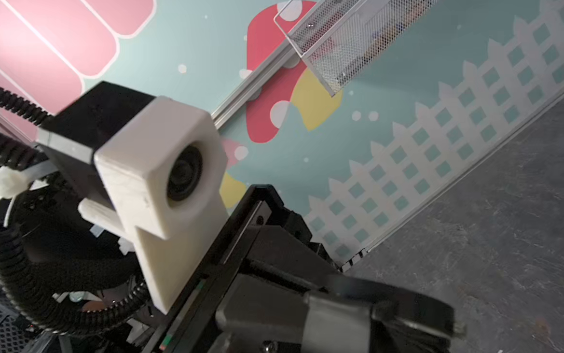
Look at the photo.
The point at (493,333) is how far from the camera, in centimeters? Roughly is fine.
about 43 cm
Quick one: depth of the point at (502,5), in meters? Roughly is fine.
about 0.62 m
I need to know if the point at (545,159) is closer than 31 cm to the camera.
nope
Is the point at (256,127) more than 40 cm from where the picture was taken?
yep
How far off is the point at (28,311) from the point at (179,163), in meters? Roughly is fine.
about 0.10 m
